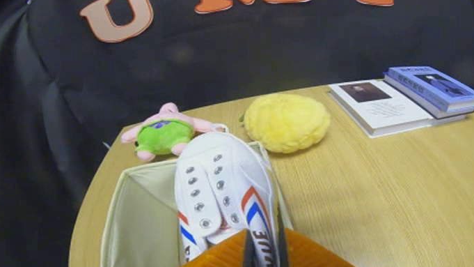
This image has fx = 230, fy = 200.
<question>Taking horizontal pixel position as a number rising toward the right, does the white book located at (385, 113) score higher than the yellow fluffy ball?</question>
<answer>yes</answer>
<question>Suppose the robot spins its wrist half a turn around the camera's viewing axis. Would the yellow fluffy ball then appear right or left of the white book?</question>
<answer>right</answer>
